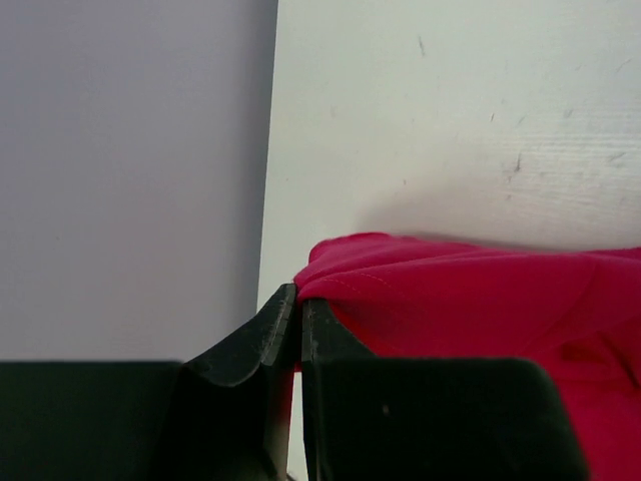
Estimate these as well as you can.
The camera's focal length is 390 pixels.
viewer distance to the surface at (218, 306) (centimeters): 53.2
farther of the surface at (253, 106) and the surface at (615, 49): surface at (253, 106)
sensor-to-surface at (23, 22) distance (centimeters): 31.5
point-to-point distance the surface at (322, 344)–the surface at (218, 306) (centimeters): 46.9
camera-to-surface at (322, 344) distance (centimeters): 8.7
the surface at (239, 123)/the surface at (418, 61) closer to camera: surface at (418, 61)
direct distance the surface at (23, 22)–the surface at (239, 123) (centimeters): 22.6
the surface at (418, 61)–the surface at (253, 106) distance (centimeters): 22.5
